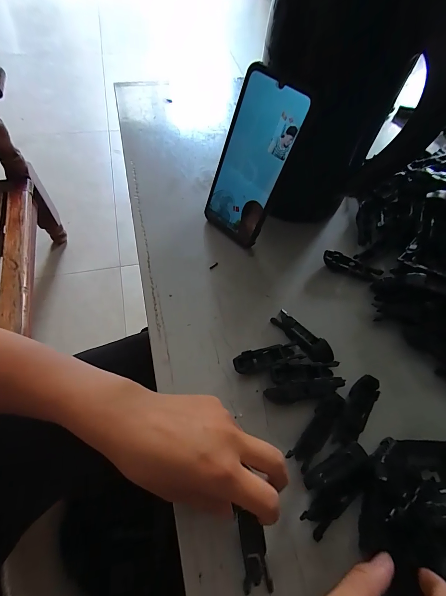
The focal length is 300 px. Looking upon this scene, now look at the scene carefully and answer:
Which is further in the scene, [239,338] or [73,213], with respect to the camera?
[73,213]

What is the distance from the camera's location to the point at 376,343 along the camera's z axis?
318 mm

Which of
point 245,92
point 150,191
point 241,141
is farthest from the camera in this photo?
point 150,191

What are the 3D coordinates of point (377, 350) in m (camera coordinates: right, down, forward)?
(0.165, 0.056, 0.315)

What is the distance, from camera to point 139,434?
19.5 cm

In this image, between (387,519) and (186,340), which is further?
(186,340)

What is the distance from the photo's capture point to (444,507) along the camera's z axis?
0.752 feet

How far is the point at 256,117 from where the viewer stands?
0.280m

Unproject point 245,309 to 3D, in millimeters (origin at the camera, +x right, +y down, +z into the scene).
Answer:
(25, 13, 328)

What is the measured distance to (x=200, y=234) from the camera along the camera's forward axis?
1.252ft

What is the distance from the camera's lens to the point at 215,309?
32.6cm

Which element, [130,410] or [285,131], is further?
[285,131]

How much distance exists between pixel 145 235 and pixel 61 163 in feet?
4.079

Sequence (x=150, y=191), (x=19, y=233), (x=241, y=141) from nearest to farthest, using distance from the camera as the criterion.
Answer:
(x=241, y=141) < (x=150, y=191) < (x=19, y=233)

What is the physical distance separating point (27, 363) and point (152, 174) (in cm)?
30.5

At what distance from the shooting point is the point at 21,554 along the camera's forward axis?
377mm

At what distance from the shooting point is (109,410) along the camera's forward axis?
0.202 metres

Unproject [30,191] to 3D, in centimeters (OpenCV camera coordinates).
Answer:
(-51.2, -28.4, 78.7)

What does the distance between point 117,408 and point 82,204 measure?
3.925 ft

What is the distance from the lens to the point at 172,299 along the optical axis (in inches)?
12.85

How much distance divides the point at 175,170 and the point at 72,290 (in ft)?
2.209

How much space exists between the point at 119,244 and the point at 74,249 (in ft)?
0.571
